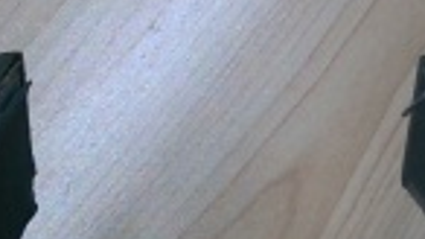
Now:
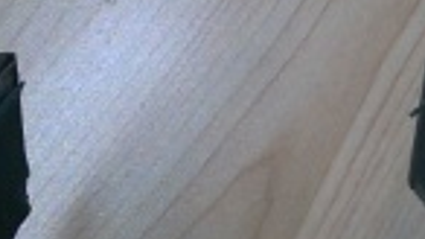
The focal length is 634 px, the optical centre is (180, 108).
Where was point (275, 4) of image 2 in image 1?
[300, 37]
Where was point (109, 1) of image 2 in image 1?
[152, 29]
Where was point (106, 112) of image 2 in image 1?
[148, 127]
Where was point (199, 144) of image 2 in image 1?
[230, 159]
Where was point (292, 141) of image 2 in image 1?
[313, 159]
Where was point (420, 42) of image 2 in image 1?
out of view
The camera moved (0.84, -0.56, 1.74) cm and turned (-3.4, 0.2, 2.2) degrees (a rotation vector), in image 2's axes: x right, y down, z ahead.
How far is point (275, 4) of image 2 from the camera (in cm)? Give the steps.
Same point in image 1: (300, 37)
Lens distortion: small
With the camera's turn undone = (300, 37) rotated by (3.4, -0.2, -2.2) degrees = (295, -6)
Disparity in x = 295 - 275 = 20 px
Pixels from centre = 295 - 180 = 115 px
Depth = (focal length * move right - pixels from centre * move ahead) / disparity = (634 * 0.84 - 115 * 1.74) / 20 = (532.56 - 200.1) / 20 = 332.46 / 20 = 16.6 cm
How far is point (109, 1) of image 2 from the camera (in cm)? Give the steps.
Same point in image 1: (152, 29)
Lens distortion: small
With the camera's turn undone = (152, 29) rotated by (3.4, -0.2, -2.2) degrees = (146, -8)
Disparity in x = 146 - 109 = 37 px
Pixels from centre = 146 - 180 = -34 px
Depth = (focal length * move right - pixels from centre * move ahead) / disparity = (634 * 0.84 - (-34) * 1.74) / 37 = (532.56 - (-59.16)) / 37 = 591.72 / 37 = 16.0 cm
